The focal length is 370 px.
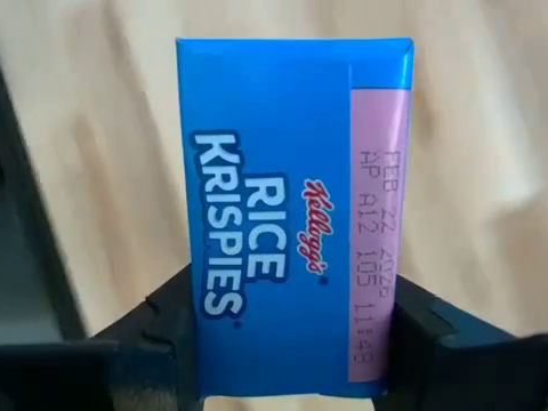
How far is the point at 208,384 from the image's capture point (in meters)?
0.073

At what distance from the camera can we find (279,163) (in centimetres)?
6.6

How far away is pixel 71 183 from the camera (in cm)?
25.3

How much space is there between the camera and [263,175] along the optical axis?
6.7 centimetres

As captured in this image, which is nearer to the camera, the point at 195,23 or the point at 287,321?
the point at 287,321

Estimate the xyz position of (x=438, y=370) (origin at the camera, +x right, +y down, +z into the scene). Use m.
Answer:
(0.027, 0.027, 0.063)

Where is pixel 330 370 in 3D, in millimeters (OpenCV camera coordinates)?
(11, 32, 73)

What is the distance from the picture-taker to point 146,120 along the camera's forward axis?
24.8 centimetres

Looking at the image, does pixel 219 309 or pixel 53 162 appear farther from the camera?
pixel 53 162

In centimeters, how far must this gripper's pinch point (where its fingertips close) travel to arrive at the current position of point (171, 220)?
16.0

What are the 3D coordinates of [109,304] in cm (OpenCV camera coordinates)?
(-11.9, 7.1, 25.8)

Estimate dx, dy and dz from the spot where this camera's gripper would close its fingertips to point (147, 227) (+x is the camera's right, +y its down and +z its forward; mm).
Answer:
(-91, -3, 144)

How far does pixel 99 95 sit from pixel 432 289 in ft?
0.850

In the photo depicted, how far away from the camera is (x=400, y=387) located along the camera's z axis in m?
0.075

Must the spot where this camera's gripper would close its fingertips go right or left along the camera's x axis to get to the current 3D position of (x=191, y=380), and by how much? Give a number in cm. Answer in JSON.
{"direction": "left", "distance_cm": 1.9}

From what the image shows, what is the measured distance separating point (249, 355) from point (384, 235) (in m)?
0.034

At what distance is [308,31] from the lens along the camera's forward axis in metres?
0.239

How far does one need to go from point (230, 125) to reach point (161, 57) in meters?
0.210

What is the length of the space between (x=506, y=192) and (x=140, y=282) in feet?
0.816

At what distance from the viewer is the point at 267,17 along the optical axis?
240 mm

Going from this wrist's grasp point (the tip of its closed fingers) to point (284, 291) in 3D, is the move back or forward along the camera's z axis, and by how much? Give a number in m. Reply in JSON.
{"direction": "back", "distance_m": 0.040}

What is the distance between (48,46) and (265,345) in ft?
0.891

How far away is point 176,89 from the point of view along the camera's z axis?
245mm

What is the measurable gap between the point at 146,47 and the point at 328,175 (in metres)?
0.225

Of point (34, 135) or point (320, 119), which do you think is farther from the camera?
point (34, 135)
